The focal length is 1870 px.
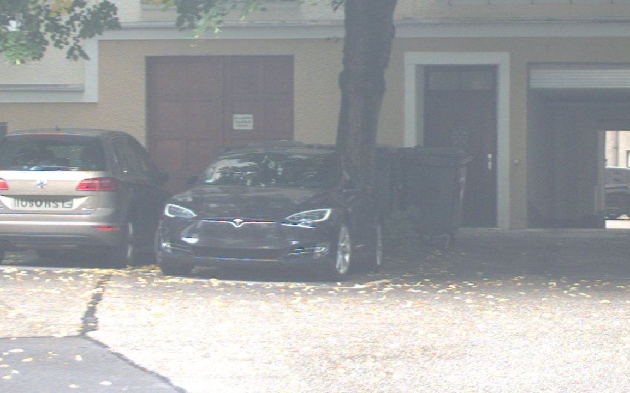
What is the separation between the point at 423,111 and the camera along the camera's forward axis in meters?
29.3

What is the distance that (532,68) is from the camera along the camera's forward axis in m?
29.0

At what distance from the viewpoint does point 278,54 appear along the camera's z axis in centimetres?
2991

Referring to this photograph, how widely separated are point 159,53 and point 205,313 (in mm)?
15536

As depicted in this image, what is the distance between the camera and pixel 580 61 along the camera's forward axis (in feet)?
94.9

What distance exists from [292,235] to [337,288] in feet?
2.62

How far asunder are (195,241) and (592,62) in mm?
11984

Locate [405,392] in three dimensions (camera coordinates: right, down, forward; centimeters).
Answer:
(51, 111, 1067)

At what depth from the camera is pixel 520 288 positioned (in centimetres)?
1887

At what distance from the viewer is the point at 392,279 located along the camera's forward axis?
789 inches

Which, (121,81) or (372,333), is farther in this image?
(121,81)

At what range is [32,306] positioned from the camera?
15.7 m

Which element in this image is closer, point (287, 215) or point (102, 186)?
point (287, 215)

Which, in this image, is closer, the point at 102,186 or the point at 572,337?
the point at 572,337

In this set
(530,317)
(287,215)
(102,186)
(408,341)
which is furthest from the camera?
(102,186)

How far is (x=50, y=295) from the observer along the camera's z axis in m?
16.5

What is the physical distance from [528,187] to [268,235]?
36.3 feet

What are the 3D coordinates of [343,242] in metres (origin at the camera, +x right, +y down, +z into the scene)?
(0.29, 0.47, 18.98)

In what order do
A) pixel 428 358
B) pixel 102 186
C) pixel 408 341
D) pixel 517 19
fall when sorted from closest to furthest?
pixel 428 358 < pixel 408 341 < pixel 102 186 < pixel 517 19

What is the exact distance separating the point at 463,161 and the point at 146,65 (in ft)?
24.0

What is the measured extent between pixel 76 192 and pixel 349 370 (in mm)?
9413

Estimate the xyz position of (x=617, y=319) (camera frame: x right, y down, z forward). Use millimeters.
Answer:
(2433, 989, 15106)

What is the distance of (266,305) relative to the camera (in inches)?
628
